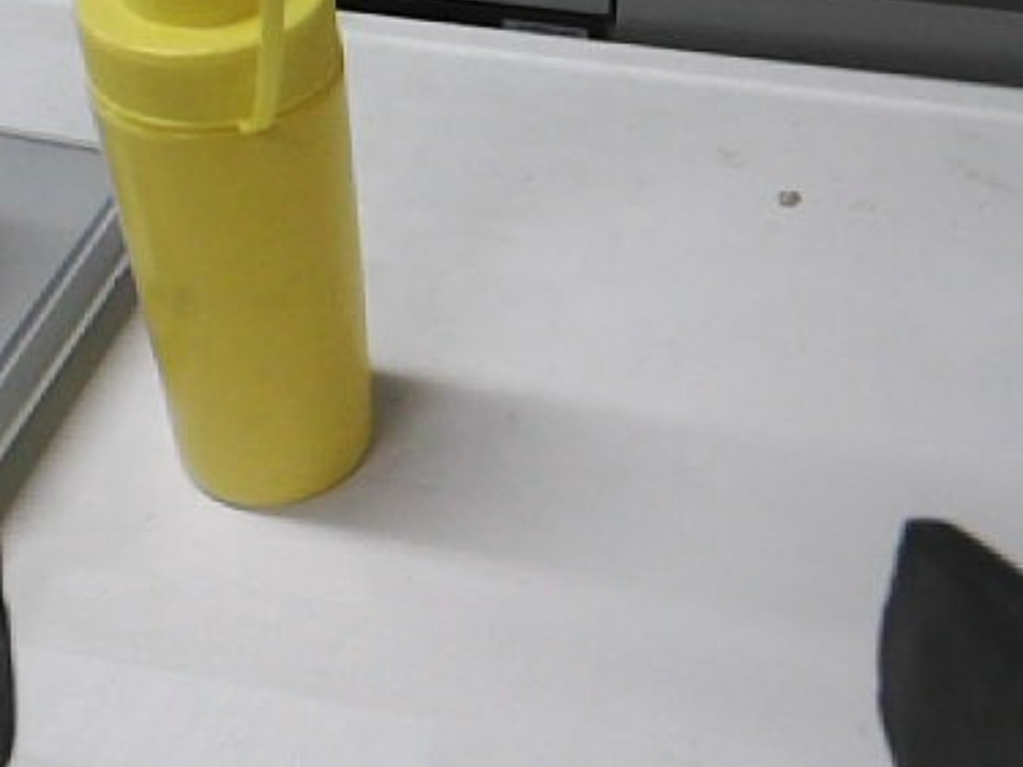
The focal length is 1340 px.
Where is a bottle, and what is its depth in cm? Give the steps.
Location: (211, 39)
Edges: (113, 178), (348, 142)
Span in pixels = √((348 - 113)² + (178 - 142)²) = 238 px
Actual span ≈ 5.7 cm
Distance = focal length · actual span / span in pixels = 1340 · 5.7 / 238 = 32.1 cm
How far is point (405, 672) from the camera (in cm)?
36.3
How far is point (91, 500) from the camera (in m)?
0.41
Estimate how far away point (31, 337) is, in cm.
40.6
